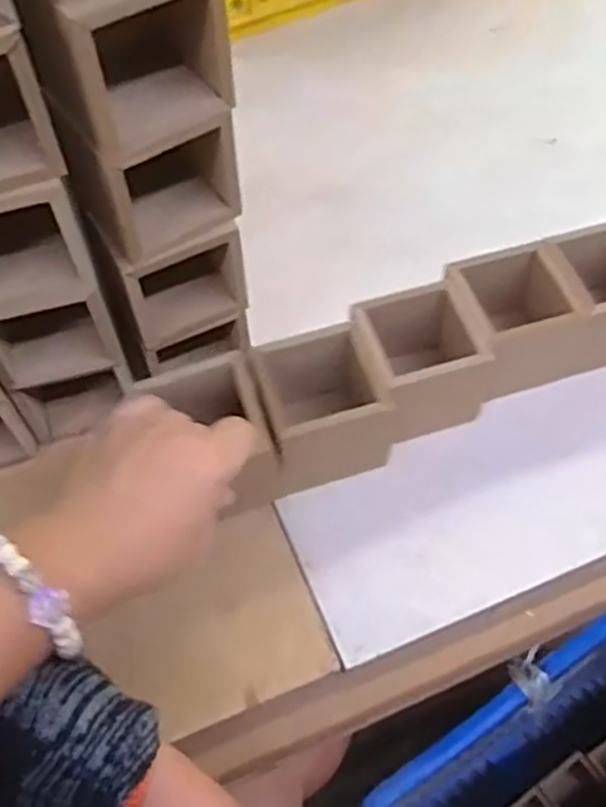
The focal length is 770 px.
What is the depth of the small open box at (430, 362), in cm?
44.0
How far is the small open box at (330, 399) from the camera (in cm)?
42.4
